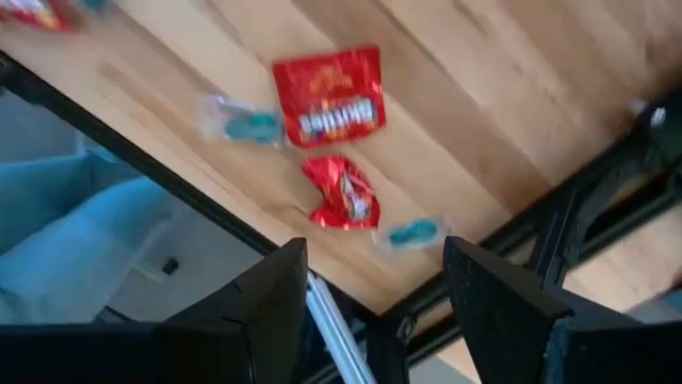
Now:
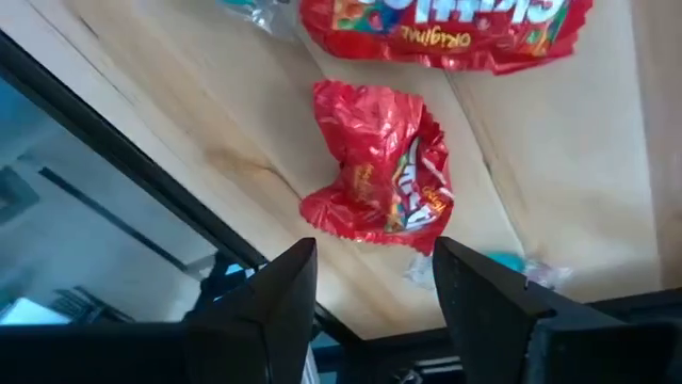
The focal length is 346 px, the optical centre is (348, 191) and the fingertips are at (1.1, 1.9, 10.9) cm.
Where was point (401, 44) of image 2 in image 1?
[325, 139]
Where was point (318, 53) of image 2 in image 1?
[299, 151]
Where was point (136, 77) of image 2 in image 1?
[231, 180]
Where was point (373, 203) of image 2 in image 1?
[338, 206]
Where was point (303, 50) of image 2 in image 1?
[293, 151]
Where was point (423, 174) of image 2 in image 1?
[352, 182]
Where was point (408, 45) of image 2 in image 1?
[327, 139]
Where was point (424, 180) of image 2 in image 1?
[353, 185]
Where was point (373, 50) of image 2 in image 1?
[317, 143]
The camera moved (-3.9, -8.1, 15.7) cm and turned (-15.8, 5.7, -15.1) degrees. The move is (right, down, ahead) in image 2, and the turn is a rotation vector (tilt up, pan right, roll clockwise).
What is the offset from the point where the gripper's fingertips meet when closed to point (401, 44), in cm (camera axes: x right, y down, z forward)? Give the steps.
In image 1: (325, 139)
Lens distortion: small
With the camera's turn undone = (325, 139) rotated by (15.8, -5.7, 15.1) degrees = (316, 25)
Shift in x = 316 - 401 = -85 px
Pixels from centre = 316 - 348 = -32 px
Depth = (focal length * move right - pixels from centre * move ahead) / shift = (346 * (-3.9) - (-32) * 15.7) / (-85) = (-1349.4 - (-502.4)) / (-85) = -847 / (-85) = 10.0 cm
Right of the camera = (x - centre x) * depth / focal length = (401 - 348) * 10.0 / 346 = 1.5 cm
Down from the camera = (y - centre y) * depth / focal length = (44 - 191) * 10.0 / 346 = -4.2 cm
Offset = (right, down, depth) - fingertips = (1.5, -4.2, 10.0) - (1.1, 1.9, 10.9) = (0.4, -6.1, -0.9) cm
Between the fingers? no
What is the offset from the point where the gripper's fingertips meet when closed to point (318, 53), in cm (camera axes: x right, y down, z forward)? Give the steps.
In image 1: (299, 151)
Lens distortion: small
With the camera's turn undone = (299, 151) rotated by (15.8, -5.7, 15.1) degrees = (285, 30)
Shift in x = 285 - 318 = -33 px
Pixels from centre = 285 - 348 = -63 px
Depth = (focal length * move right - pixels from centre * move ahead) / shift = (346 * (-3.9) - (-63) * 15.7) / (-33) = (-1349.4 - (-989.1)) / (-33) = -360.3 / (-33) = 10.9 cm
Right of the camera = (x - centre x) * depth / focal length = (318 - 348) * 10.9 / 346 = -0.9 cm
Down from the camera = (y - centre y) * depth / focal length = (53 - 191) * 10.9 / 346 = -4.3 cm
Offset = (right, down, depth) - fingertips = (-0.9, -4.3, 10.9) - (1.1, 1.9, 10.9) = (-2.0, -6.2, 0.0) cm
Between the fingers? no
